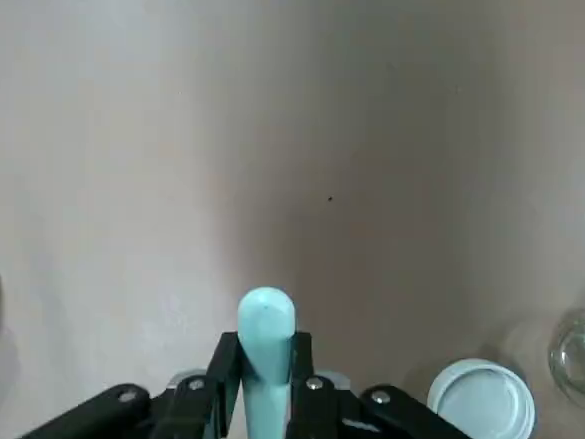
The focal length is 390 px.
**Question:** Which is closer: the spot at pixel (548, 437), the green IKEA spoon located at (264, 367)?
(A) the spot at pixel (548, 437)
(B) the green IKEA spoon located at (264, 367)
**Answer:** B

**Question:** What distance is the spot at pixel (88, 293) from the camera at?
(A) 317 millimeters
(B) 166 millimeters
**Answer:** A

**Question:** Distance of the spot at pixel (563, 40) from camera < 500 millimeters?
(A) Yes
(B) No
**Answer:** A

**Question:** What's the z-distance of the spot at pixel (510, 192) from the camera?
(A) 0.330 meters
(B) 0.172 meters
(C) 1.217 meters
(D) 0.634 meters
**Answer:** A

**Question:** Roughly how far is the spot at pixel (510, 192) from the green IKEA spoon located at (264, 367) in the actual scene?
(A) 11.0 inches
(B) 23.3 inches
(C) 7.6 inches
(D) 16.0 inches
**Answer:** A

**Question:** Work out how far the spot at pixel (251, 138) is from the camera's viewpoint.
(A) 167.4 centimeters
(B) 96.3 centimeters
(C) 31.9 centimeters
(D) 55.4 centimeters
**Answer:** C

